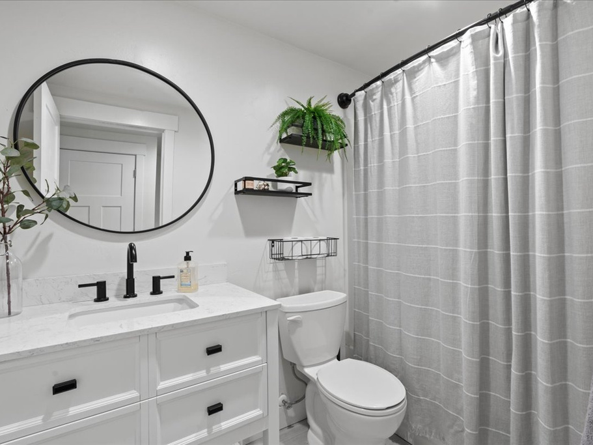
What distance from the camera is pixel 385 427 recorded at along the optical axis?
1.33m

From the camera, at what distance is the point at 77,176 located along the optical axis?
139 centimetres

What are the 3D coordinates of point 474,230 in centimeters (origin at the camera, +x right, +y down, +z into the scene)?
(82, 4, 139)

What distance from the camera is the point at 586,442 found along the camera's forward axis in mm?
397

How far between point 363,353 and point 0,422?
5.87ft

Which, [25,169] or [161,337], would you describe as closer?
[161,337]

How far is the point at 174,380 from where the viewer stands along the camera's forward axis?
1070mm

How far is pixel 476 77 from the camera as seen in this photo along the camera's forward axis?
4.59 ft

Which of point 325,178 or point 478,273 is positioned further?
point 325,178

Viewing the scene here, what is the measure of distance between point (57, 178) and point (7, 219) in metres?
0.32

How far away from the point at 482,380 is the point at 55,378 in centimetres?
166

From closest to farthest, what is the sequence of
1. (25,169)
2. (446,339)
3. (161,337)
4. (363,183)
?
(161,337), (25,169), (446,339), (363,183)

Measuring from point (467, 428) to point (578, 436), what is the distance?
407 mm

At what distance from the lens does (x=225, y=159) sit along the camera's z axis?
176 cm

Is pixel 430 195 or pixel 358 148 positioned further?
pixel 358 148

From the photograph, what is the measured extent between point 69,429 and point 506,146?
6.14 feet

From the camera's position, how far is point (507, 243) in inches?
52.4

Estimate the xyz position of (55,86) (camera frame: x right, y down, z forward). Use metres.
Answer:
(-1.05, -0.59, 1.35)

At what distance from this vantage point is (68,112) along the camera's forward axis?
1384 mm

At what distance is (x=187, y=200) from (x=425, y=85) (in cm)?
144

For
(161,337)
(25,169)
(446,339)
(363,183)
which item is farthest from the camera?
(363,183)

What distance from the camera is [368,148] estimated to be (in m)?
2.08

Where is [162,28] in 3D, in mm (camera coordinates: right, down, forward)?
(-690, -1000, 1585)
